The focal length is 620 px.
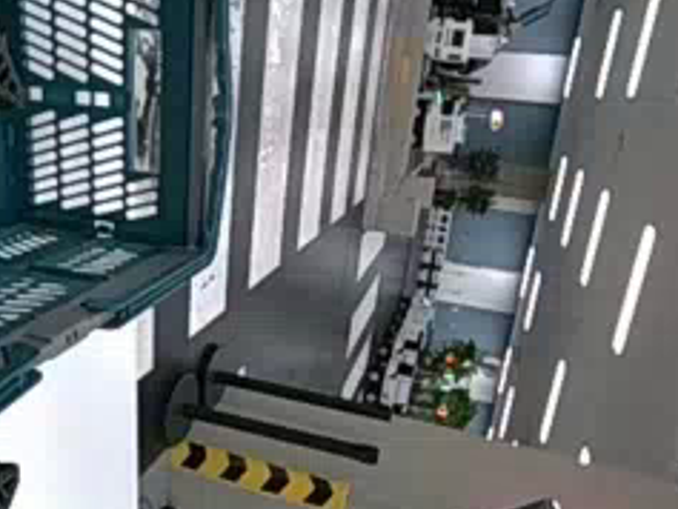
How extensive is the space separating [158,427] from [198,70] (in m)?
2.39

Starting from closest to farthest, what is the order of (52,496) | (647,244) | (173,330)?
(52,496) < (173,330) < (647,244)

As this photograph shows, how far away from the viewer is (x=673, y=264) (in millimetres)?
5307

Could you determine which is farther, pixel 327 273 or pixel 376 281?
pixel 376 281

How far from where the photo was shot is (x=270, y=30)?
10.011 feet

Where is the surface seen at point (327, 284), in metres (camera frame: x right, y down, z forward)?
(-0.118, 0.268, 5.499)

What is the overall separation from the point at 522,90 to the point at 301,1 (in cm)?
1143.2

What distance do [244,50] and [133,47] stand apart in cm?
252.3

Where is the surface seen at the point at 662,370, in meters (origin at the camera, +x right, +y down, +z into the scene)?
(2.445, 0.898, 5.076)

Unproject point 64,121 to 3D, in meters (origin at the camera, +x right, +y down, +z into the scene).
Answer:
(-0.188, -0.092, 0.407)

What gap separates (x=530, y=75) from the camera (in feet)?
45.54

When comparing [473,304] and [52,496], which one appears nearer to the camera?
[52,496]

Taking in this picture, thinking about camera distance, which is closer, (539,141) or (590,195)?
(590,195)

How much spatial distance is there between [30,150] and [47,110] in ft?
0.10

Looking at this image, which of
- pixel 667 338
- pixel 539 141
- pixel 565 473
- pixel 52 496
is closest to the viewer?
pixel 52 496

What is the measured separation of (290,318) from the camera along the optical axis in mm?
4408

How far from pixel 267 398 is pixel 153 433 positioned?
902 millimetres

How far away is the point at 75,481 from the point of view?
562 mm

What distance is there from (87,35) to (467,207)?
1406.6 centimetres

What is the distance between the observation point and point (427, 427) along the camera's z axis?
316.8 centimetres

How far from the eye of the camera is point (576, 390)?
7.69 m

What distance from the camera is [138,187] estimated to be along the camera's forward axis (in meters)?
0.41

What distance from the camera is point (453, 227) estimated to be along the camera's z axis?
14494mm
